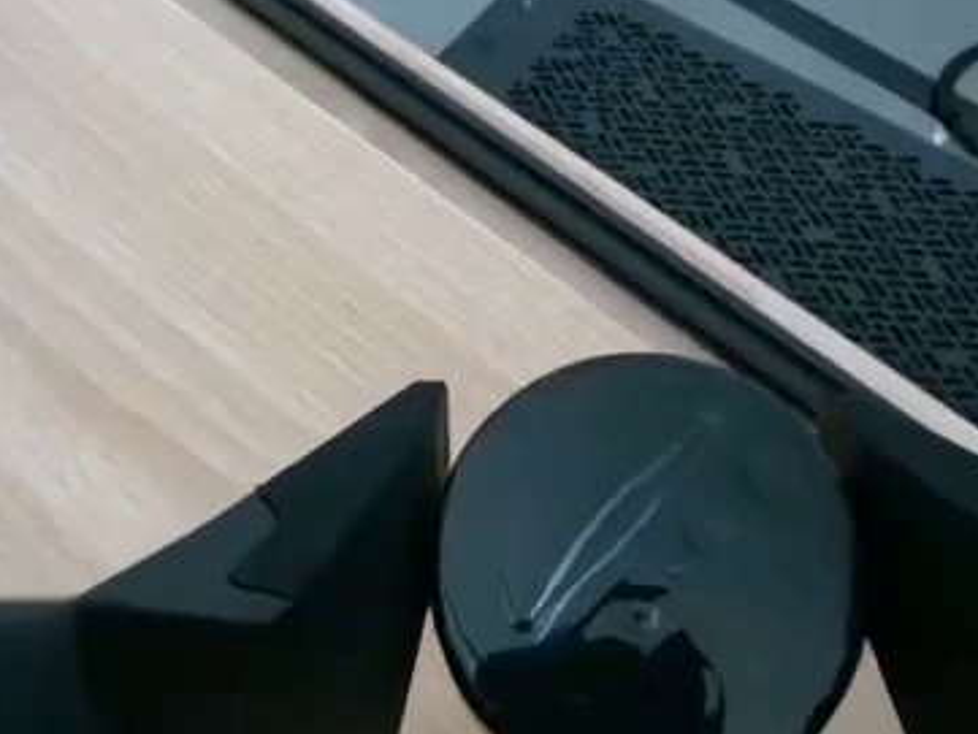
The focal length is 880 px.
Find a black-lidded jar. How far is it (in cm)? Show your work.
Position in the image: (640, 543)
Edge pixels: (440, 555), (854, 555)
Span in the image = 854 - 440 = 414 px
Actual span: about 3.9 cm
Depth = focal length * actual span / span in the image = 880 * 3.9 / 414 = 8.3 cm
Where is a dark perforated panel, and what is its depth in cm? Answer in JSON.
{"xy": [852, 228], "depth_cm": 63.1}
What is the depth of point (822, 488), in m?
0.085
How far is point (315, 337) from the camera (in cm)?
21.8
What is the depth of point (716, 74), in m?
0.696
